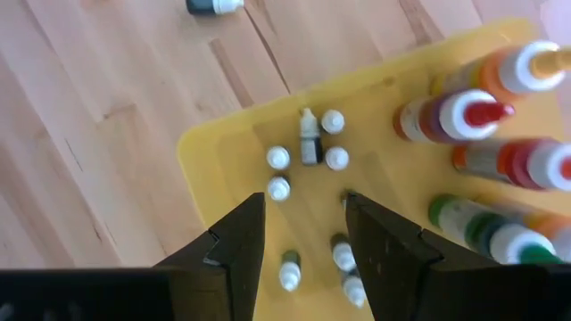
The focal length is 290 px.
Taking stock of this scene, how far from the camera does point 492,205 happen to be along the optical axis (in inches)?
8.98

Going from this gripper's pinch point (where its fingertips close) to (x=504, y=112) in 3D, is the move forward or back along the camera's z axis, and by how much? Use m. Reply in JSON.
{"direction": "forward", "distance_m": 0.034}

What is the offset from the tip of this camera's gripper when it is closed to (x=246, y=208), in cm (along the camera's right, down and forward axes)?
(-2.2, -0.3, -1.9)

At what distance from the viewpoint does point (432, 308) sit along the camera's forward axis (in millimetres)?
60

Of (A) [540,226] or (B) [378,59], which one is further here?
(B) [378,59]

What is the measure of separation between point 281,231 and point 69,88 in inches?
9.53

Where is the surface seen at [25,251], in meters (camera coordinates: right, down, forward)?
(-0.257, 0.092, 0.286)

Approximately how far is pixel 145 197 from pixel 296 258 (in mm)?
153

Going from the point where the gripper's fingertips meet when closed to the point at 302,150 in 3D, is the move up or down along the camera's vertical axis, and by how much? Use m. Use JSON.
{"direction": "up", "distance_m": 0.026}

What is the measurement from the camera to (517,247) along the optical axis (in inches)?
6.54

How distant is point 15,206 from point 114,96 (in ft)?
0.49

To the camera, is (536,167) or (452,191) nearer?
(536,167)

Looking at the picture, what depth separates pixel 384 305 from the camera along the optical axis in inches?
3.22

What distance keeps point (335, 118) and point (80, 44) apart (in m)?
0.25

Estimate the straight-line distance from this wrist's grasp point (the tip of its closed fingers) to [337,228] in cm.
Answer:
17.1

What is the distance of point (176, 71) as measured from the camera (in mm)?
266

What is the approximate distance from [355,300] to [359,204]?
0.16m

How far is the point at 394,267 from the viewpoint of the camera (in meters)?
0.07

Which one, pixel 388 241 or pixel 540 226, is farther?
pixel 540 226

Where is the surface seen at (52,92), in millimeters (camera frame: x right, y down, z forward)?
(-221, -63, 273)

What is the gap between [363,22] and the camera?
0.25m

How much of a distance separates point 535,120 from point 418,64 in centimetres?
11.4

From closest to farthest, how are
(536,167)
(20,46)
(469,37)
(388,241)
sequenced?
(388,241) → (536,167) → (469,37) → (20,46)

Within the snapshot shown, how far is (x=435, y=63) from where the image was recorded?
0.25m

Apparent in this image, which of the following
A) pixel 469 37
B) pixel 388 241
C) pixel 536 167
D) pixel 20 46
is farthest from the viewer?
pixel 20 46

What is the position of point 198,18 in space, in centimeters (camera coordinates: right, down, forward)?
(-7.7, -12.7, 26.1)

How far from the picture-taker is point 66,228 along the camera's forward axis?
283 mm
